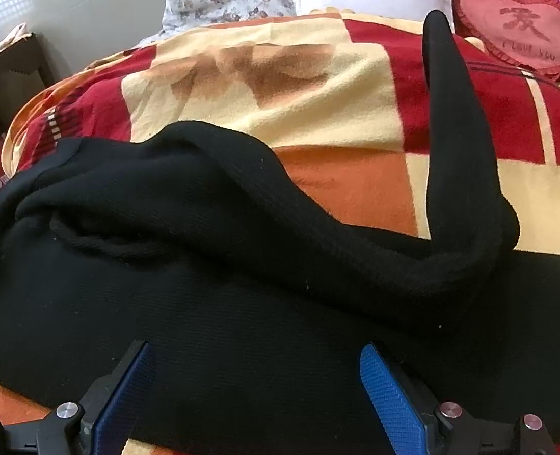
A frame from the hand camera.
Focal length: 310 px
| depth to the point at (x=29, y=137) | 32.5 cm |
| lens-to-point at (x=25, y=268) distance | 18.9 cm |
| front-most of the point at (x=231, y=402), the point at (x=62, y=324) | the point at (x=231, y=402) |
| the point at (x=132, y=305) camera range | 15.4 cm |
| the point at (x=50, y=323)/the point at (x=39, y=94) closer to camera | the point at (x=50, y=323) |
